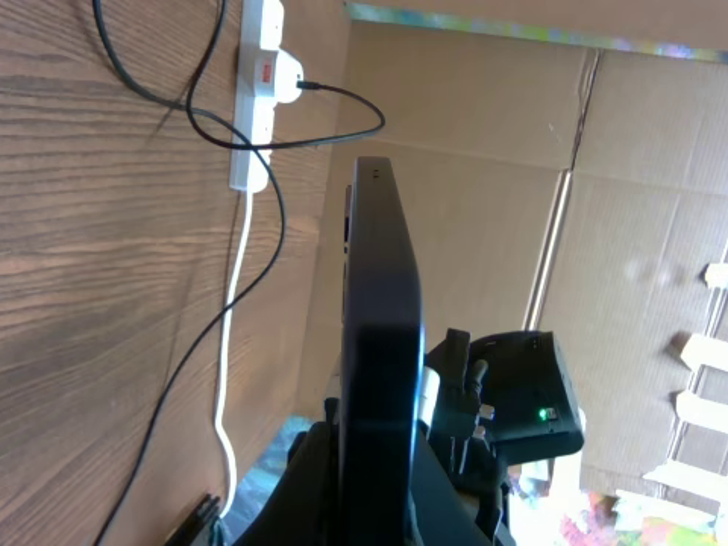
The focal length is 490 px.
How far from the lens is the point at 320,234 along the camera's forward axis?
988mm

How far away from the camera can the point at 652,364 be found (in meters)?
0.918

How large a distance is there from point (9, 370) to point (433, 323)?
76.4 centimetres

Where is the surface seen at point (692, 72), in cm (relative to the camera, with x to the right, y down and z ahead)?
(55.3, -33.9, 83.7)

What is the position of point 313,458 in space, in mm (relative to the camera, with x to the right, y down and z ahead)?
(-8, 28, 73)

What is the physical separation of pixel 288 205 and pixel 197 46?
13.59 inches

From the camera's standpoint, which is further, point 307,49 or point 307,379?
point 307,379

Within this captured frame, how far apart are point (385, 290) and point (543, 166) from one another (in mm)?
910

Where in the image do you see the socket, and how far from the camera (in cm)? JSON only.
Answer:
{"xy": [263, 69], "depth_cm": 49.5}

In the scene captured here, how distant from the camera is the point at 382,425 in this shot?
0.061 metres

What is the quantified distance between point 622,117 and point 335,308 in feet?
2.075

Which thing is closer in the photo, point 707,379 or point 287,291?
point 287,291

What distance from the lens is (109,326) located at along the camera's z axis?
0.388m

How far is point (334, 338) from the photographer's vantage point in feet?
3.370

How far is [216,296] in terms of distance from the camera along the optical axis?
570mm

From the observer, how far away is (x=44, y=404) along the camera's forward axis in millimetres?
332

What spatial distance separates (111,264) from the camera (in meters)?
0.373

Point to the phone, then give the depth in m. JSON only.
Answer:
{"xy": [381, 334], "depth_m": 0.060}

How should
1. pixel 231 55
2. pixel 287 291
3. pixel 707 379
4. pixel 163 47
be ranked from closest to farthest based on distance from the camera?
pixel 163 47
pixel 231 55
pixel 287 291
pixel 707 379
